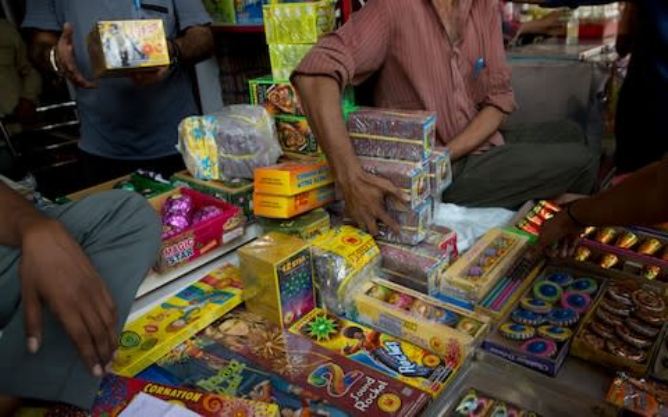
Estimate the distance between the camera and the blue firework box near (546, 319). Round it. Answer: About 108 cm.
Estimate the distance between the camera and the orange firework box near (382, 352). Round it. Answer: About 104 cm.
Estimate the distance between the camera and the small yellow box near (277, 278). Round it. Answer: About 108 cm.
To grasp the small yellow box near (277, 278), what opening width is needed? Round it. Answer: Looks like 10 cm.
